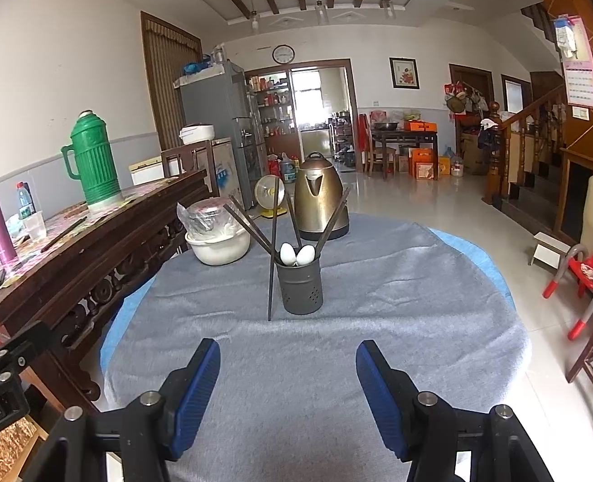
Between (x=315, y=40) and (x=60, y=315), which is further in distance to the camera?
(x=315, y=40)

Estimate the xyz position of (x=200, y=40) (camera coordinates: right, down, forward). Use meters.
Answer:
(-1.387, -3.081, 3.220)

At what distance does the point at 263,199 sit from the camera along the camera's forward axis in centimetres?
281.6

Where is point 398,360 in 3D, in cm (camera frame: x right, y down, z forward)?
(14.8, 16.8, 35.3)

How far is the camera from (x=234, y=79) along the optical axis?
276.4cm

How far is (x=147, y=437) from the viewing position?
54 mm

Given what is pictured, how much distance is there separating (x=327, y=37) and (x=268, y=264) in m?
4.664

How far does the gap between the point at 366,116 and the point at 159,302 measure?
4.428 m

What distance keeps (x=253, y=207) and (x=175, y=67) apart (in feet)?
6.625

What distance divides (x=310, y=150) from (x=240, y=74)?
221.1 cm

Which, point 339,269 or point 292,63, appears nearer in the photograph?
point 339,269

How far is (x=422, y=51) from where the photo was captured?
11.901 feet

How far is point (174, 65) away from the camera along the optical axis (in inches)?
101.07

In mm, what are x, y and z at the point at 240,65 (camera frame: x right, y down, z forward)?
(-912, -3047, 4020)

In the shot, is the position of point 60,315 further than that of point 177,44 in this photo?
No

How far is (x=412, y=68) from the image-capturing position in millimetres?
3805

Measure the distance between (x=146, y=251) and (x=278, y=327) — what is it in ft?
1.612

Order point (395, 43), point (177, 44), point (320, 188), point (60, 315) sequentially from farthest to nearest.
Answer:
point (395, 43) → point (177, 44) → point (320, 188) → point (60, 315)

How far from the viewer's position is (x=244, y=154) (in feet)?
9.744

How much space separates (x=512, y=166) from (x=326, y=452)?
3.373 metres

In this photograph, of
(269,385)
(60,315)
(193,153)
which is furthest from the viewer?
(193,153)

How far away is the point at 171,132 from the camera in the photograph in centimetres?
256.8

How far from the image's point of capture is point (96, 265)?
51.1cm
